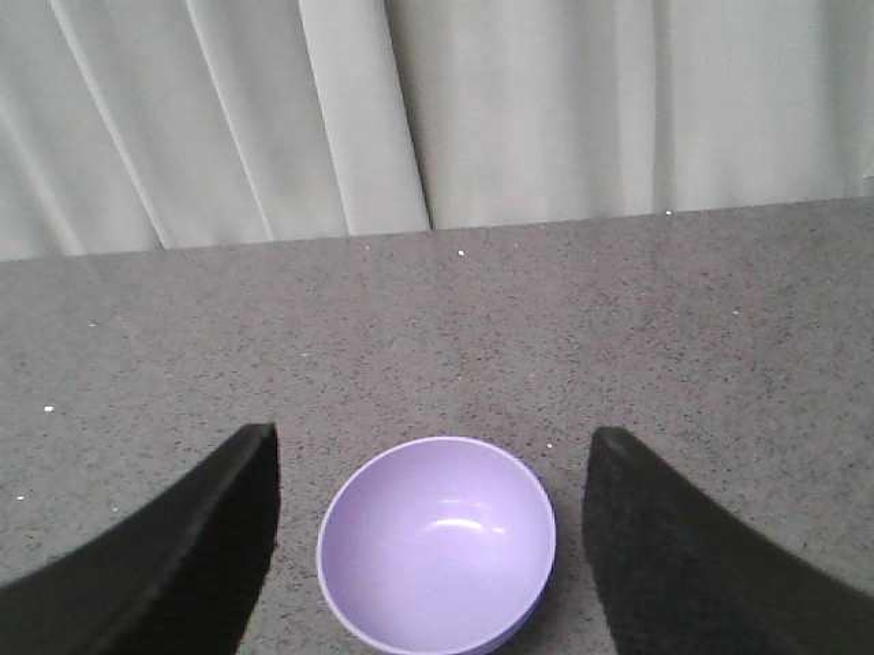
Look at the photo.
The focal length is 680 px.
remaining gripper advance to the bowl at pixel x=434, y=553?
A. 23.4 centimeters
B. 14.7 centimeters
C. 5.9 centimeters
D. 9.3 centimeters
A
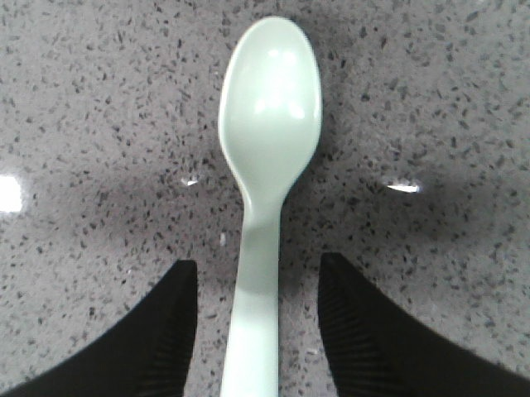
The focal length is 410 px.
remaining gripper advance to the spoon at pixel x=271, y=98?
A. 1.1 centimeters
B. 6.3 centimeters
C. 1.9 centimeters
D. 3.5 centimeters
D
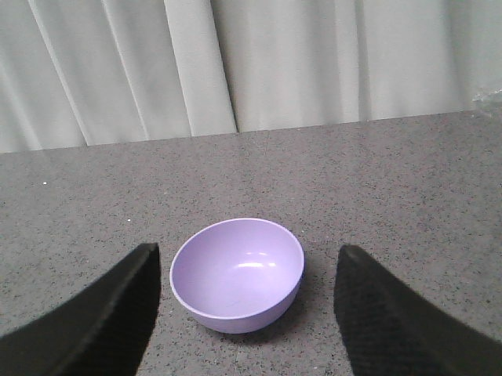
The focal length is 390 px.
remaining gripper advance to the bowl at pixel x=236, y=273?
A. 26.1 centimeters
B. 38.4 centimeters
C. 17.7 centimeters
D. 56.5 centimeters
A
